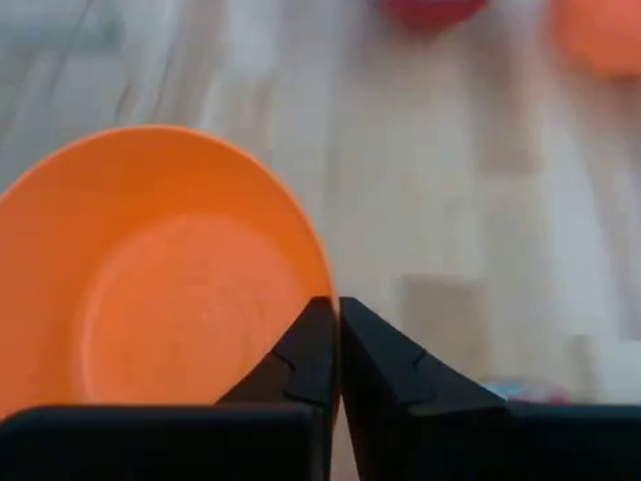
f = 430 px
1. Estimate depth: the spot at pixel [624, 131]. I need it in meters. No need to be exact.
0.29 m
2. the spot at pixel [428, 227] further from lens than the spot at pixel [68, 349]
(yes/no)
yes
3. Give the pixel coordinates of a plain orange mini bowl.
[134, 307]
